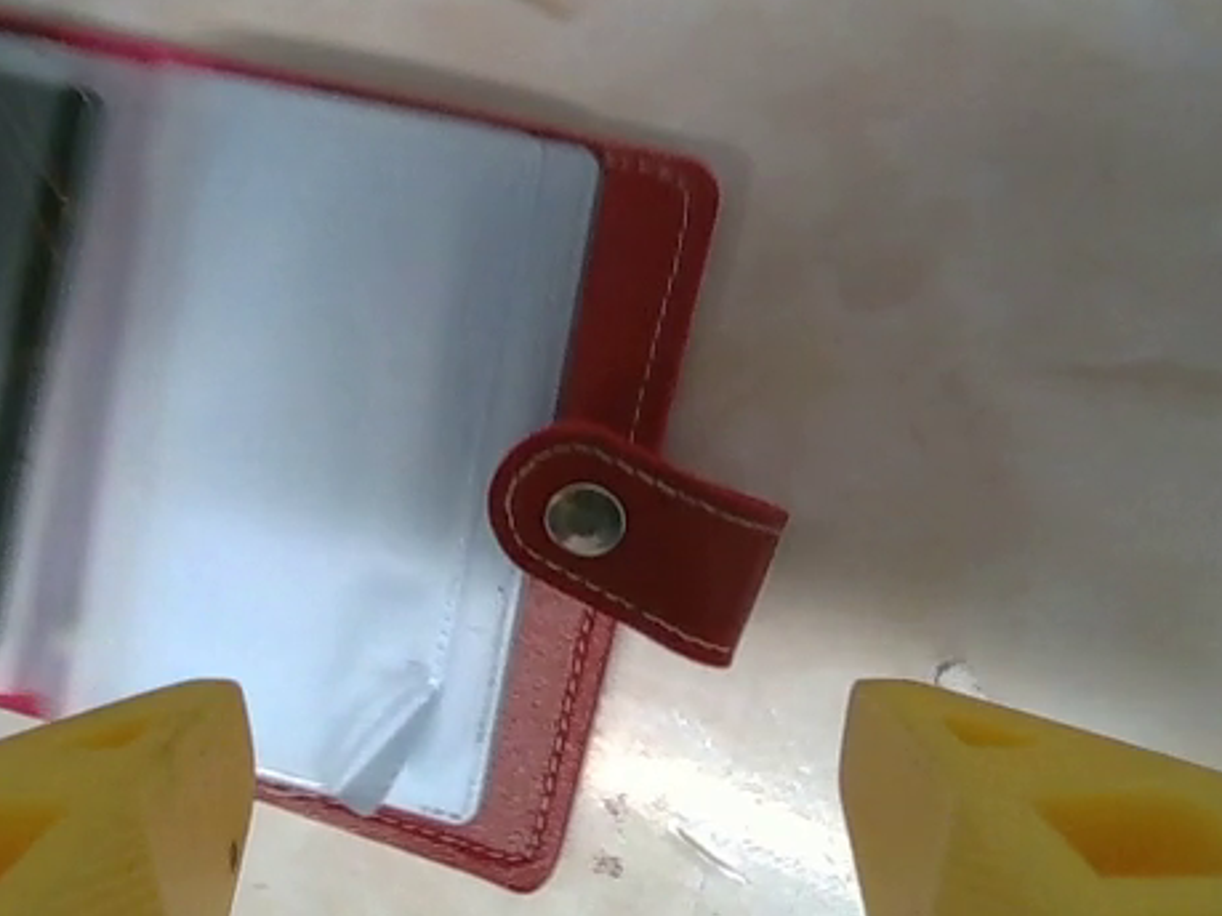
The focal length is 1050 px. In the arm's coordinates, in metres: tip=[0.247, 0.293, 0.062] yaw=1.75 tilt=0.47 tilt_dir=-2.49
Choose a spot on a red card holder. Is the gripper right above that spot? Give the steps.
Red card holder: at (626, 539)
Going straight down, the gripper lands at: (618, 601)
Gap right in the picture ≈ 0.002 m
Gap up in the picture ≈ 0.009 m
Picture right, in the arm's axes = (cos(yaw), sin(yaw)) = (cos(1.75), sin(1.75)) = (-0.178, 0.984)
Picture up, in the arm's axes = (-sin(yaw), cos(yaw)) = (-0.984, -0.178)
Move = gap right * picture right + gap up * picture up = 0.002 * (-0.178, 0.984) + 0.009 * (-0.984, -0.178) = (-0.009, 0.000) m
New position = tip + move = (0.247, 0.293) + (-0.009, 0.000) = (0.238, 0.293) m
Length of the move = sqrt((-0.009)^2 + 0.000^2) = 0.009 m
Lined up (within 0.02 m)? 0.009 < 0.02, so yes
